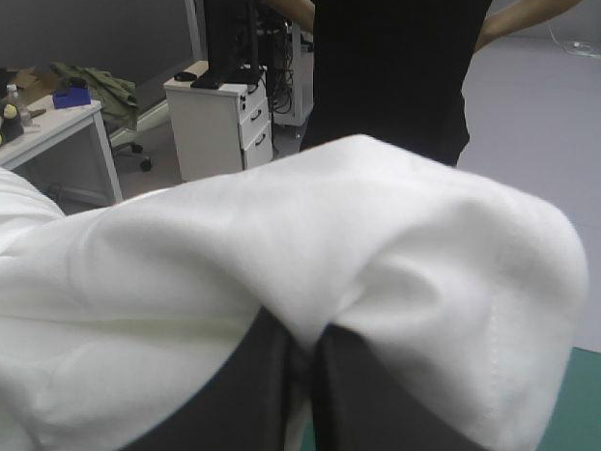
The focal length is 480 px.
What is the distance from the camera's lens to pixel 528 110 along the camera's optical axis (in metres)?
3.257

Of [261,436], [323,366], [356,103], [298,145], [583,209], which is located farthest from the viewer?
[298,145]

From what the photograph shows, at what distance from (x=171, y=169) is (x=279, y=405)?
2893 mm

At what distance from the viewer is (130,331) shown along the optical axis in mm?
130

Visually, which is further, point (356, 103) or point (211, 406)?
point (356, 103)

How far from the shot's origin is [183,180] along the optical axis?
274.3cm

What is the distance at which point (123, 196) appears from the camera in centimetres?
260.5

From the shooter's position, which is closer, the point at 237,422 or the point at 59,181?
the point at 237,422

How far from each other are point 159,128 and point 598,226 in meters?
2.668

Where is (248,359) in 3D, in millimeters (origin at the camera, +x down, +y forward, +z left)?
(24, 88, 9)

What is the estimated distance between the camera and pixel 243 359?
0.289 feet

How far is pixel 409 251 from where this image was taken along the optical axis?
10.4 cm

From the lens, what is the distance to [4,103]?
5.928 feet

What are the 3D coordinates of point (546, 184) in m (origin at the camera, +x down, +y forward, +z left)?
(-0.210, 2.473, -1.260)

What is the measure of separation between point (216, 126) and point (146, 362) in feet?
7.954

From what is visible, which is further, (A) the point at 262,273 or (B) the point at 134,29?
(B) the point at 134,29

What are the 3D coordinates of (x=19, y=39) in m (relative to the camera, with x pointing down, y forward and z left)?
(-0.989, 2.499, 1.487)

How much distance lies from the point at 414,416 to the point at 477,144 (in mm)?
3042

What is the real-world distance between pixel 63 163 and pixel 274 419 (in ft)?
8.881

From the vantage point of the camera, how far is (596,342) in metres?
1.642

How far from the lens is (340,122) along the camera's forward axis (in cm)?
112.3

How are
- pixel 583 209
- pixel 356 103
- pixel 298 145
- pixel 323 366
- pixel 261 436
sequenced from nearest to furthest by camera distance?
1. pixel 261 436
2. pixel 323 366
3. pixel 356 103
4. pixel 583 209
5. pixel 298 145

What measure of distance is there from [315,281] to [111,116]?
8.966ft
